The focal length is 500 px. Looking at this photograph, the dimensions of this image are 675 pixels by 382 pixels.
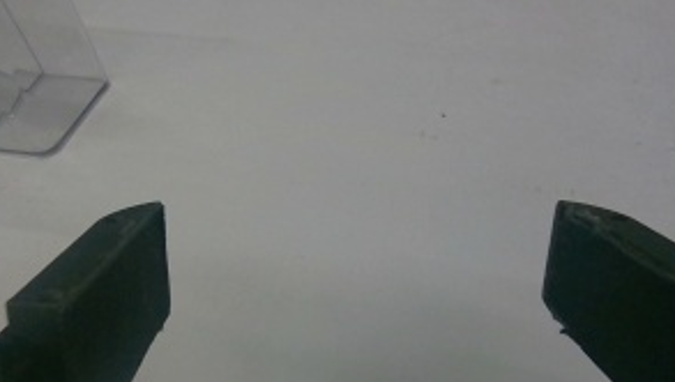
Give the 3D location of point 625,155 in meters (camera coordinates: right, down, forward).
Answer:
(0.117, -0.014, 0.210)

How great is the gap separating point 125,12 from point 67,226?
0.176 m

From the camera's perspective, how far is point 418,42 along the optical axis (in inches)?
10.70

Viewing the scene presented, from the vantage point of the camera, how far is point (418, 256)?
183 millimetres

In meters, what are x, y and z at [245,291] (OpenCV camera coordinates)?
(-0.033, 0.036, 0.176)

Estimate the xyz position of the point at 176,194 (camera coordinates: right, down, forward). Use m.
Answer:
(-0.068, 0.001, 0.209)

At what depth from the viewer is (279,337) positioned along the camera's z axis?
16.4 cm

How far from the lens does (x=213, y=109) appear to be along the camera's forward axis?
24.5 centimetres

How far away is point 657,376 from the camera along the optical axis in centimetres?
7.3

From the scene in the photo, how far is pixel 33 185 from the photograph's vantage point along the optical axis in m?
0.217

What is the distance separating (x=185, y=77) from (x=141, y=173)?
0.071 metres

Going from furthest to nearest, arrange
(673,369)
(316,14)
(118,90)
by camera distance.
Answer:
(316,14)
(118,90)
(673,369)

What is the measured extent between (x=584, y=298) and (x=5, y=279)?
0.640 feet

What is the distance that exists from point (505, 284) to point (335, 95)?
0.122 metres

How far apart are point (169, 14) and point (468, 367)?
269 mm

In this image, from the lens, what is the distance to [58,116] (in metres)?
0.234

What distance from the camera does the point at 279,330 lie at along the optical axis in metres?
0.166

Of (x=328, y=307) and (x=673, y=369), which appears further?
(x=328, y=307)

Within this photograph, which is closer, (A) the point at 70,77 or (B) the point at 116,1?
(A) the point at 70,77

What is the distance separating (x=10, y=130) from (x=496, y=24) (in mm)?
250

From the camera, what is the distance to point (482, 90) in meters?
0.242

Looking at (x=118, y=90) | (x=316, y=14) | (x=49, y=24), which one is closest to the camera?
(x=49, y=24)

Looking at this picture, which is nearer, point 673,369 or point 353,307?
point 673,369
